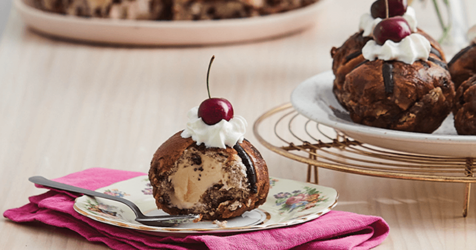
the red cherry at 214,106 real width: 2.1 centimetres
approx. length of the ice cream filling: 4.7 centimetres
the white ceramic dish at 264,217 max extent: 16.9 centimetres
estimated width of the dessert on platter at 210,165: 7.4 centimetres
direct distance the whipped cream swirl at 398,49–the dessert on platter at 210,165: 17.5 centimetres
